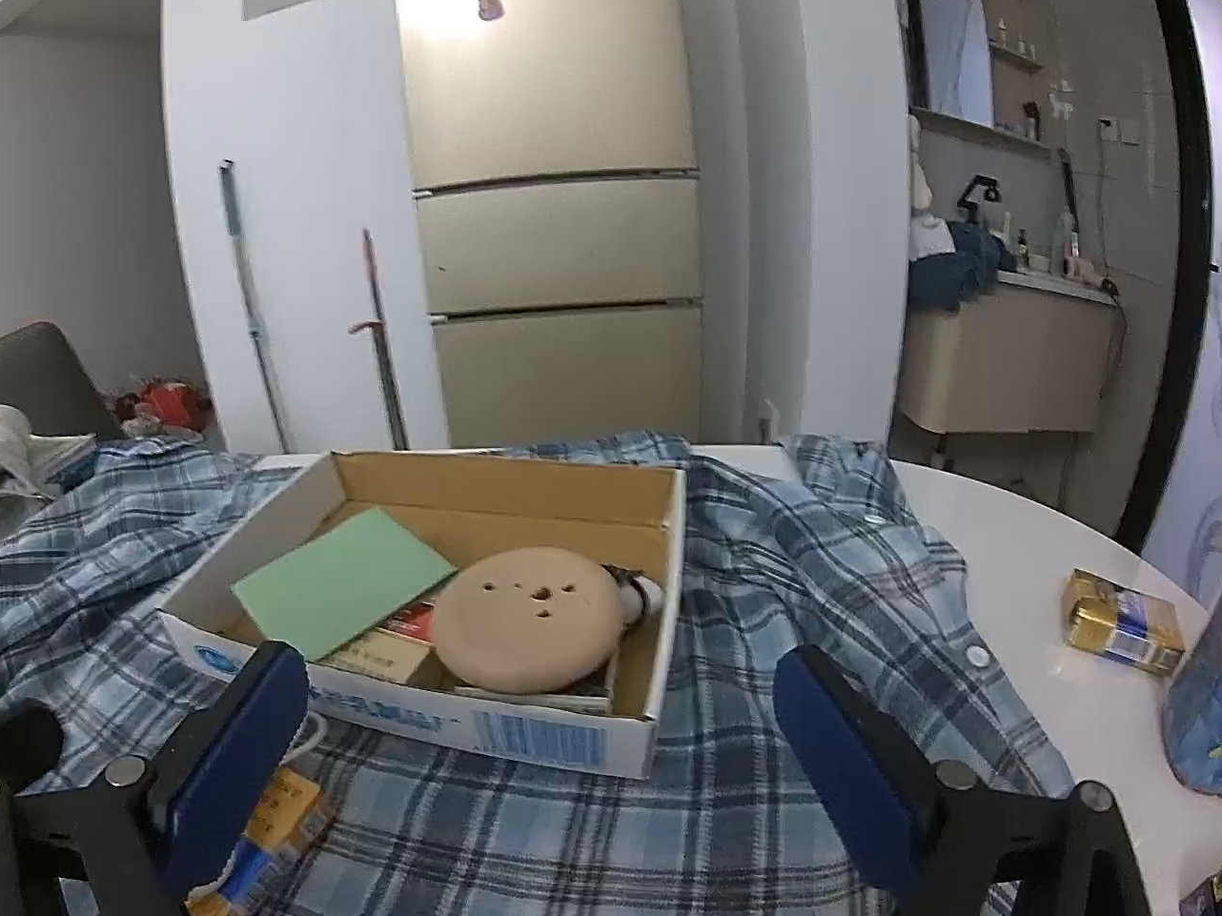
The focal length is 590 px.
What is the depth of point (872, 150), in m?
0.924
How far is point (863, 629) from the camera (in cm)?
20.9
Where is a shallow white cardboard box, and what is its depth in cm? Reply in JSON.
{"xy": [201, 604], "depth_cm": 27.7}
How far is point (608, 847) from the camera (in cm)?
17.9
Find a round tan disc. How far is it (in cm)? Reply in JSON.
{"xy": [535, 618], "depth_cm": 23.9}
